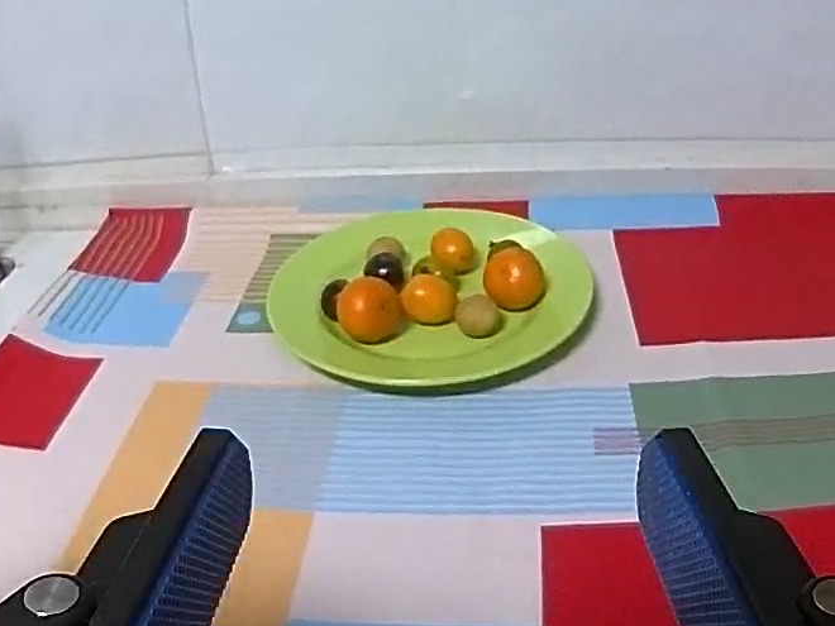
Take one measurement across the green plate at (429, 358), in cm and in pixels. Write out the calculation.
Actual size ≈ 21.7 cm
Opposite edges: (267, 299), (592, 299)
Size in pixels = 592 − 267 = 325 px
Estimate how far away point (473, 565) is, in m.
0.336
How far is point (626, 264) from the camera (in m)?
0.570
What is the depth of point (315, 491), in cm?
38.5
